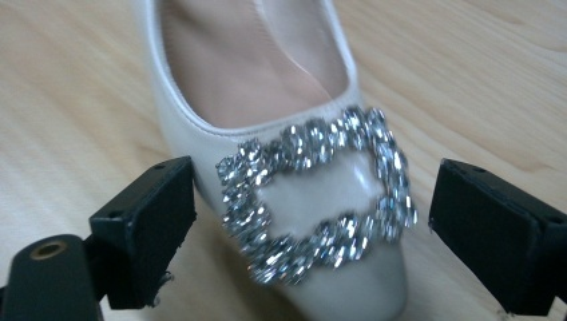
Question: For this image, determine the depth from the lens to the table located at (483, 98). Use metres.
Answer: 0.162 m.

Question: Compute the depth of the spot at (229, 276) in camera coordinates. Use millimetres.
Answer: 110 mm.

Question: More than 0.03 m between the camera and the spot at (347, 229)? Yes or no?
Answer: Yes.

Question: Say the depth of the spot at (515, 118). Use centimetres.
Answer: 15.9 cm.

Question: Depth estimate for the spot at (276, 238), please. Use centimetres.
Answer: 8.6 cm.

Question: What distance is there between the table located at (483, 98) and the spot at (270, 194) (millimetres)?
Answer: 146 mm.

